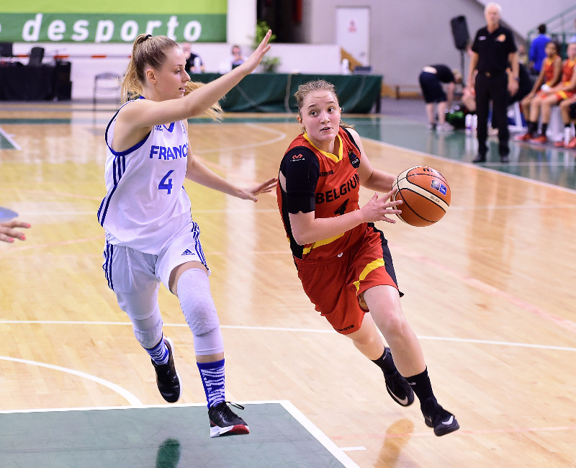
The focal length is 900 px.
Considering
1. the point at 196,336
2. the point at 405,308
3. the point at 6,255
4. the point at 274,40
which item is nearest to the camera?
the point at 196,336

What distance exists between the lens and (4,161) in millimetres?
11953

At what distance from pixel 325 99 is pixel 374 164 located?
334 inches

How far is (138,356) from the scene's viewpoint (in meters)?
4.89

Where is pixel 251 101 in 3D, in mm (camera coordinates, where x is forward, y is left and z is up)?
(20344, 823, 2990)

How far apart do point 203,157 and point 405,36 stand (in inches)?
629

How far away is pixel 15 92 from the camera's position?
22078 millimetres

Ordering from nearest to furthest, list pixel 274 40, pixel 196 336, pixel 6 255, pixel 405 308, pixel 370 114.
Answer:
pixel 196 336 → pixel 405 308 → pixel 6 255 → pixel 370 114 → pixel 274 40

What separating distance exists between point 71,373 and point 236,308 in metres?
1.46

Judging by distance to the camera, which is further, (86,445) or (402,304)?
(402,304)

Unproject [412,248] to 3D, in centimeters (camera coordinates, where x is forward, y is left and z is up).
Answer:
(762, -105, -12)

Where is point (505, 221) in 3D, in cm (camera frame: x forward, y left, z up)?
(873, -212, 12)

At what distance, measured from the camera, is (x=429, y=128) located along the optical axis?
17.6m

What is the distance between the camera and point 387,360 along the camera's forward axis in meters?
4.13

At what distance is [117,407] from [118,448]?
454mm

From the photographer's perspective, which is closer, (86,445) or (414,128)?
(86,445)

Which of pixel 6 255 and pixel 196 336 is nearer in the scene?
pixel 196 336

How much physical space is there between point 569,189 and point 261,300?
5850 millimetres

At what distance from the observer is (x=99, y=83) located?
77.8 ft

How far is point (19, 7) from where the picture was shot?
23.0 m

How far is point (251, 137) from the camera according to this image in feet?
50.7

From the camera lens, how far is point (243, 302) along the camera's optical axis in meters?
5.94

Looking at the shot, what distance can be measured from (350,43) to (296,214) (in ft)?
78.8
